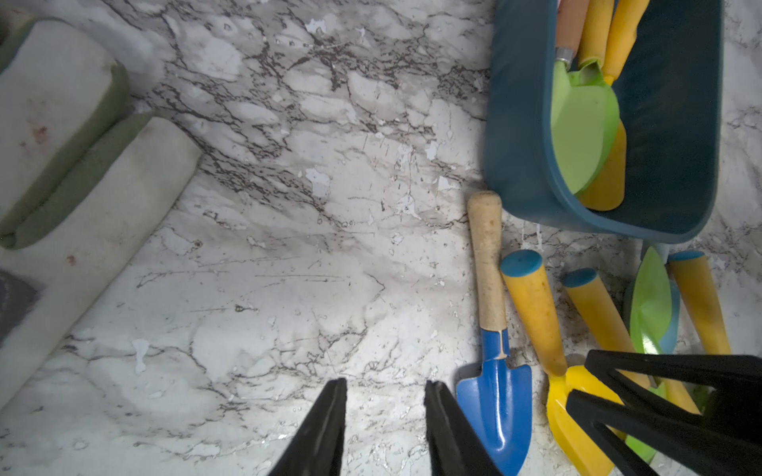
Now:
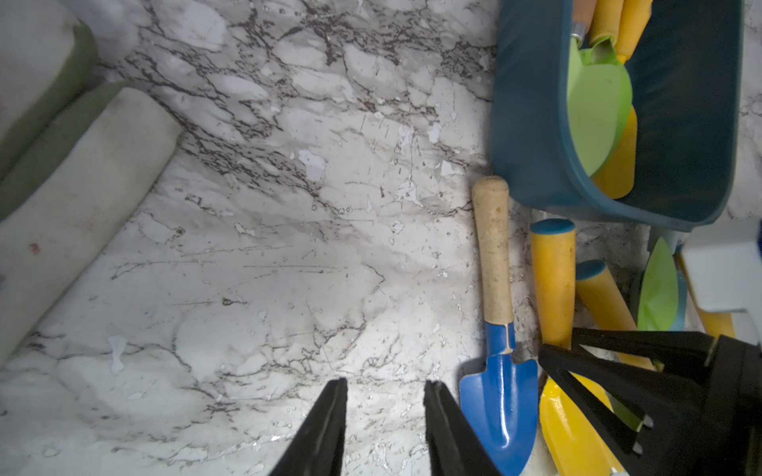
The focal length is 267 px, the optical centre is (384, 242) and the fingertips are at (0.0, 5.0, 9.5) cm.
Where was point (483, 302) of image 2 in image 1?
[478, 309]
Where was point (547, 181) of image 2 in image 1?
[536, 197]
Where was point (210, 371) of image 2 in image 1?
[223, 372]
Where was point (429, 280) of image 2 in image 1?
[427, 288]
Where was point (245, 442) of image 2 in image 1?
[254, 440]
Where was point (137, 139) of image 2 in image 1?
[163, 162]
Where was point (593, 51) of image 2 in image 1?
[581, 73]
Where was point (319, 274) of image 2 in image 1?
[324, 283]
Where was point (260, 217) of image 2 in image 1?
[270, 230]
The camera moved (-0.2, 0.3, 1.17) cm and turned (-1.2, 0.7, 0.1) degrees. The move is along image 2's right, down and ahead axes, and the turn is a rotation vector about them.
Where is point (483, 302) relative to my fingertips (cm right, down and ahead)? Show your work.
In image 1: (478, 309)
Lens distortion: small
Corrected for the turn = (478, 309) rotated by (1.2, -0.7, -0.1) degrees = (474, 303)
Parallax in x = 474 − 483 = -9 px, too small to triangulate
Estimated depth ≈ 18.3 cm
Right of the camera ≈ 6.8 cm
Down from the camera ≈ 3.8 cm
From the fingertips = (right, down, depth) − fingertips = (6.8, 3.8, 18.3) − (0.0, 5.0, 9.5) = (6.8, -1.2, 8.8) cm
Between the fingers? no
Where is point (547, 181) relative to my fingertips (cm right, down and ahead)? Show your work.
In image 1: (536, 197)
Lens distortion: small
Corrected for the turn = (536, 197) rotated by (1.2, -0.7, -0.1) degrees = (532, 191)
Parallax in x = 532 − 547 = -15 px
Pixels from centre = 532 − 384 = 148 px
Depth = (focal length × move right − pixels from centre × move ahead) / parallax = (267 × (-0.2) − 148 × 1.17) / (-15) = (-53.4 − 173.16) / (-15) = -226.56 / (-15) = 15.1 cm
Right of the camera ≈ 9.2 cm
Down from the camera ≈ -3.2 cm
From the fingertips = (right, down, depth) − fingertips = (9.2, -3.2, 15.1) − (0.0, 5.0, 9.5) = (9.2, -8.2, 5.6) cm
Between the fingers? no
